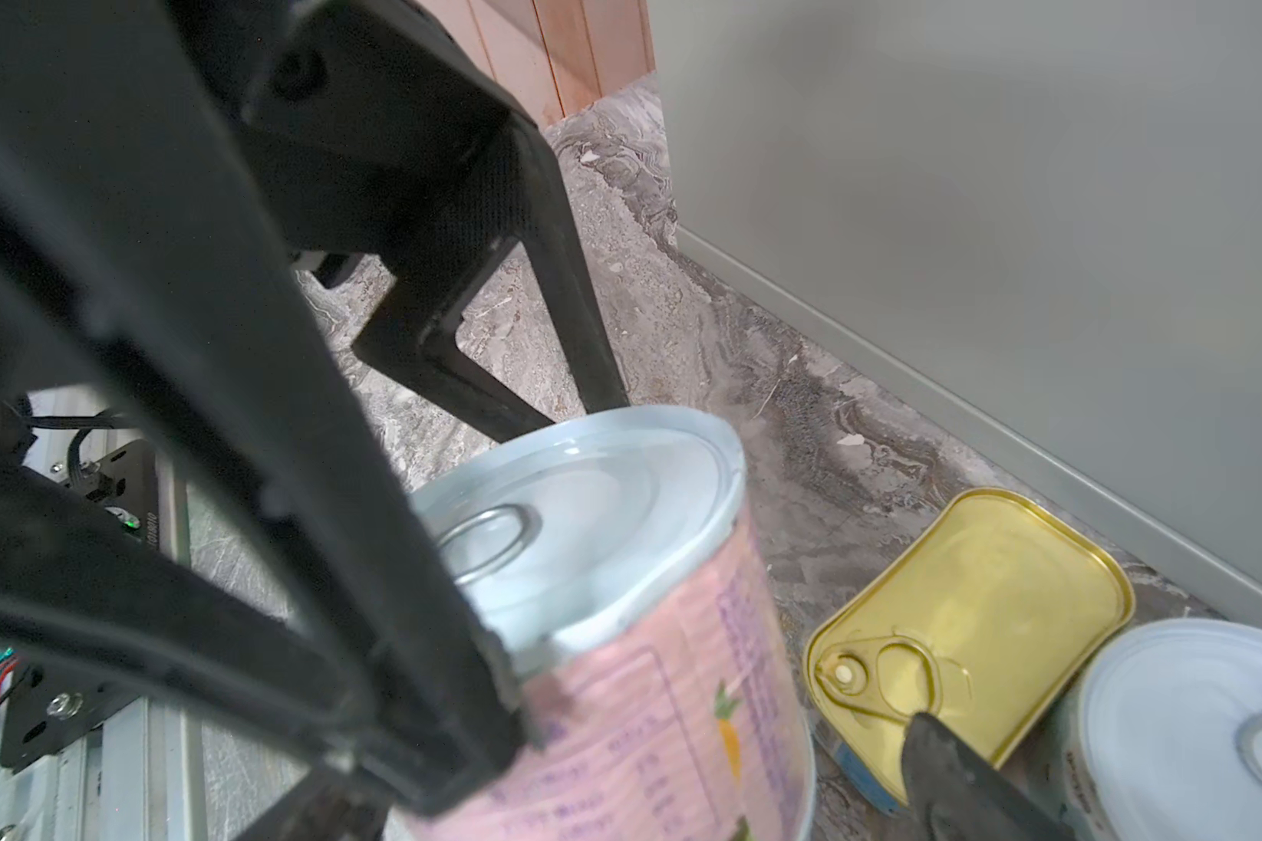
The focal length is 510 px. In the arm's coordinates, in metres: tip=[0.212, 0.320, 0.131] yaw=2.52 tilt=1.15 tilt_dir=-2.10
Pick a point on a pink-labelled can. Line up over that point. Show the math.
Pink-labelled can: at (629, 637)
Spot straight below the gripper: (638, 743)
Error right in the image ≈ 0.009 m
Error up in the image ≈ 0.001 m
Image right, in the arm's axes = (cos(yaw), sin(yaw)) = (cos(2.52), sin(2.52)) = (-0.813, 0.582)
Image up, in the arm's axes = (-sin(yaw), cos(yaw)) = (-0.582, -0.813)
Move = error right × image right + error up × image up = 0.009 × (-0.813, 0.582) + 0.001 × (-0.582, -0.813) = (-0.008, 0.004) m
Target = tip + move = (0.212, 0.320) + (-0.008, 0.004) = (0.204, 0.324) m
Length of the move = √((-0.008)² + 0.004²) = 0.009 m
Lined up to begin with (within 0.02 m)? 0.009 < 0.02, so yes
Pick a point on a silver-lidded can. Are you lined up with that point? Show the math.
Silver-lidded can: at (1250, 757)
Spot straight below the gripper: (638, 743)
Error right in the image ≈ 0.136 m
Error up in the image ≈ 0.003 m
Image right, in the arm's axes = (cos(yaw), sin(yaw)) = (cos(2.52), sin(2.52)) = (-0.813, 0.582)
Image up, in the arm's axes = (-sin(yaw), cos(yaw)) = (-0.582, -0.813)
Move = error right × image right + error up × image up = 0.136 × (-0.813, 0.582) + 0.003 × (-0.582, -0.813) = (-0.112, 0.077) m
Target = tip + move = (0.212, 0.320) + (-0.112, 0.077) = (0.100, 0.397) m
Length of the move = √((-0.112)² + 0.077²) = 0.136 m
Lined up (within 0.02 m)? 0.136 ≥ 0.02, so no
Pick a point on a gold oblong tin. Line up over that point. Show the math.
Gold oblong tin: at (973, 622)
Spot straight below the gripper: (638, 743)
Error right in the image ≈ 0.092 m
Error up in the image ≈ 0.041 m
Image right, in the arm's axes = (cos(yaw), sin(yaw)) = (cos(2.52), sin(2.52)) = (-0.813, 0.582)
Image up, in the arm's axes = (-sin(yaw), cos(yaw)) = (-0.582, -0.813)
Move = error right × image right + error up × image up = 0.092 × (-0.813, 0.582) + 0.041 × (-0.582, -0.813) = (-0.099, 0.020) m
Target = tip + move = (0.212, 0.320) + (-0.099, 0.020) = (0.113, 0.340) m
Length of the move = √((-0.099)² + 0.020²) = 0.101 m
Lined up to begin with (within 0.02 m)? 0.101 ≥ 0.02, so no
